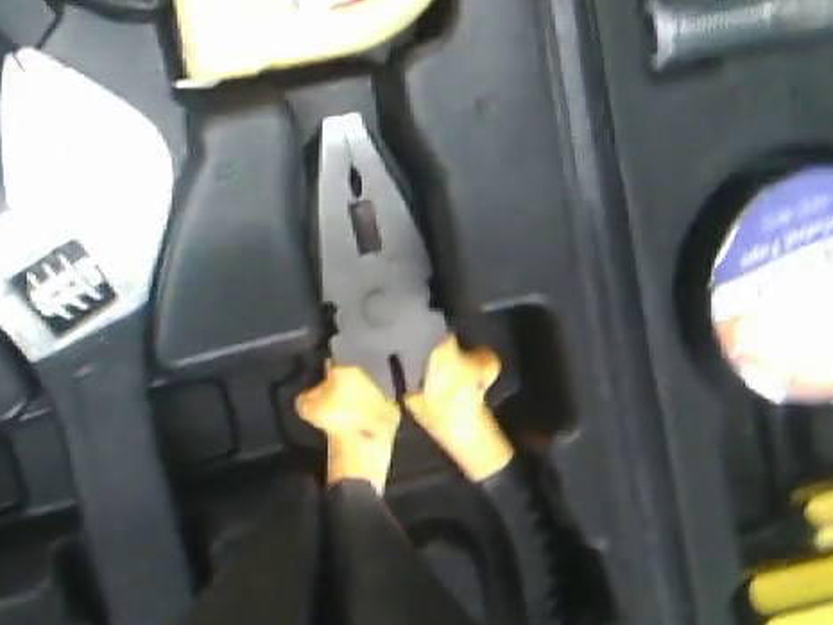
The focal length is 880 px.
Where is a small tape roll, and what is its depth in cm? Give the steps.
Pixel: (796, 283)
Edge pixels: (790, 174), (790, 403)
Span in pixels = 403 - 174 = 229 px
Real span ~ 5.3 cm
Depth = focal length * real span / span in pixels = 880 * 5.3 / 229 = 20.4 cm
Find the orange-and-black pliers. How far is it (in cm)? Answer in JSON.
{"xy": [366, 287], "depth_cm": 19.2}
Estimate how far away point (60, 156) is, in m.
0.172
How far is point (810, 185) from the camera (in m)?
0.196
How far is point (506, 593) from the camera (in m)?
0.216
